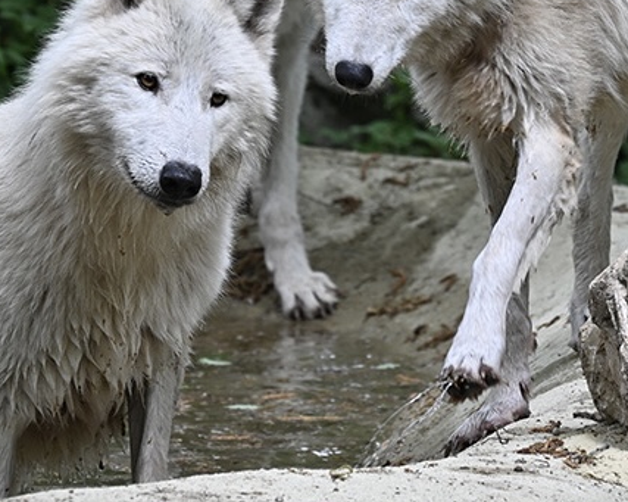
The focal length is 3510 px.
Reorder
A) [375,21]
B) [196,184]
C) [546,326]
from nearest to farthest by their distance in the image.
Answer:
[196,184], [375,21], [546,326]

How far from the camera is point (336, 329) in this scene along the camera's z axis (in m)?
16.4

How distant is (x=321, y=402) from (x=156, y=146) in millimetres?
4709

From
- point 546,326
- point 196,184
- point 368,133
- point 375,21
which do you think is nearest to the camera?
point 196,184

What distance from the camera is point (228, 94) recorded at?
921cm

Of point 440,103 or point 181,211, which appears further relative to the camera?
point 440,103

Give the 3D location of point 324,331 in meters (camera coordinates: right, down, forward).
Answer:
(0.05, 0.38, 16.32)

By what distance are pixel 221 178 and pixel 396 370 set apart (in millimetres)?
5452

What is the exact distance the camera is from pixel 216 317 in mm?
17005

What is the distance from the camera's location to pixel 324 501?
767cm

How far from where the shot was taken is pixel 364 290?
16996 millimetres

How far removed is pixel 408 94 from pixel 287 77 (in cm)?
453

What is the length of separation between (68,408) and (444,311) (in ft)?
20.0

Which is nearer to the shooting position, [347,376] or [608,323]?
[608,323]

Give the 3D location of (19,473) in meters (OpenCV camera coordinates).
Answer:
(-0.84, 0.63, 10.02)

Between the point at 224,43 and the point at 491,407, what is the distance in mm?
1700

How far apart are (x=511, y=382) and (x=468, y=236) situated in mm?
5855

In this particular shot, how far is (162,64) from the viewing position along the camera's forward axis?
908 centimetres

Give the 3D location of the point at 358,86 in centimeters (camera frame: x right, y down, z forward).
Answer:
(13, -49, 1044)

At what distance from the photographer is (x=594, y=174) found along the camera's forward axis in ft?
40.9

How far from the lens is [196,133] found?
8.88 meters

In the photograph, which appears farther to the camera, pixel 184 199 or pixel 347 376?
pixel 347 376

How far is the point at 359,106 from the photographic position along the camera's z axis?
74.1ft
